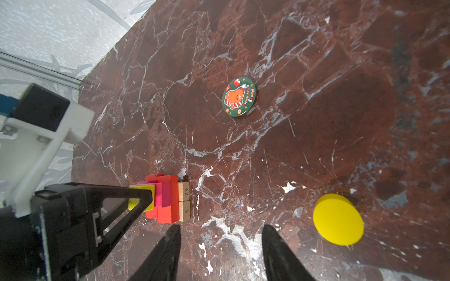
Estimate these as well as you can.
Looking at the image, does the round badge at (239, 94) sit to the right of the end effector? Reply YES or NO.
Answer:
YES
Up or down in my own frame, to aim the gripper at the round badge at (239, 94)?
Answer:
up
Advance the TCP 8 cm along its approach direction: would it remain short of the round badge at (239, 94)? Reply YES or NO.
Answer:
YES
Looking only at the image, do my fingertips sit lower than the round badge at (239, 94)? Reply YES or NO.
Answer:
YES
